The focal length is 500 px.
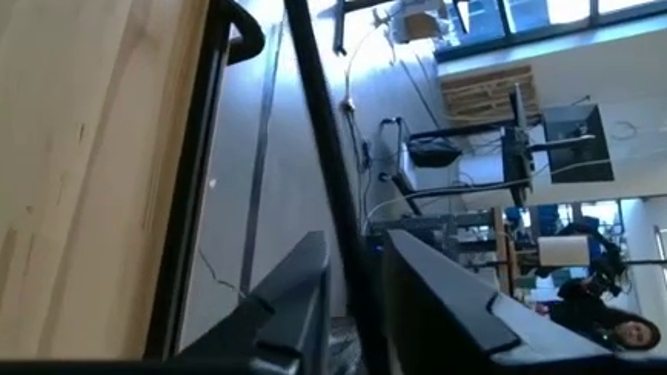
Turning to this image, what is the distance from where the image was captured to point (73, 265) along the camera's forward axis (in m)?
0.36

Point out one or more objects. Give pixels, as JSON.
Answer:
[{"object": "brush handle", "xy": [325, 131]}]

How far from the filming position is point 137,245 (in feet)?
1.36

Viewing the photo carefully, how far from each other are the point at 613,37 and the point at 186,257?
5.04 m

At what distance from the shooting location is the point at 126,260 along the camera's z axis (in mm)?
401

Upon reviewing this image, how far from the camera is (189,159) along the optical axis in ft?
1.53

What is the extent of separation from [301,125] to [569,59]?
3.36 metres

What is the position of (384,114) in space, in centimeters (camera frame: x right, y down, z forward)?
(39.1, -56.1, 380.5)

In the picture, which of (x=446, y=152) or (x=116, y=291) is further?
(x=446, y=152)

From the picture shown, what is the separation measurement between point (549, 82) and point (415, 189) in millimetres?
2293

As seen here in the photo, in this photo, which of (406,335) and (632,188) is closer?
(406,335)

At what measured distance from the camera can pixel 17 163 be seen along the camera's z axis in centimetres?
32.4

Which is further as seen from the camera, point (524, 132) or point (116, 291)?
point (524, 132)

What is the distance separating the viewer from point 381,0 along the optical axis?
3160 millimetres

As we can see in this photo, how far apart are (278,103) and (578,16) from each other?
3663 mm

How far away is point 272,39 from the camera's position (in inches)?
93.87

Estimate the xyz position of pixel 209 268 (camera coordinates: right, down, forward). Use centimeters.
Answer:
(-44.4, 28.7, 178.6)

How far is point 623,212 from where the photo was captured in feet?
15.93
